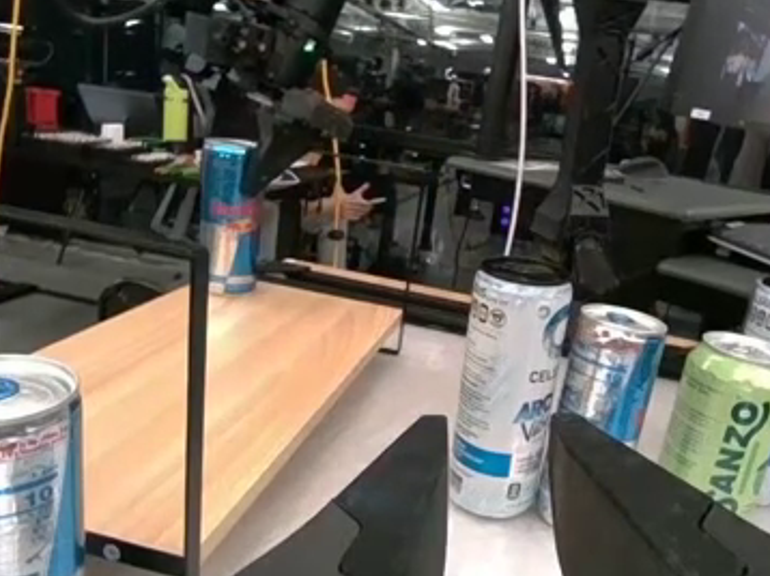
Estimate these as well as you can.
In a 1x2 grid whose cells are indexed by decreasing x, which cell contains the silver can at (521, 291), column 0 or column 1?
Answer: column 0
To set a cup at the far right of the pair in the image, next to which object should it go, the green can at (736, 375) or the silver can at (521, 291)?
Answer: the green can
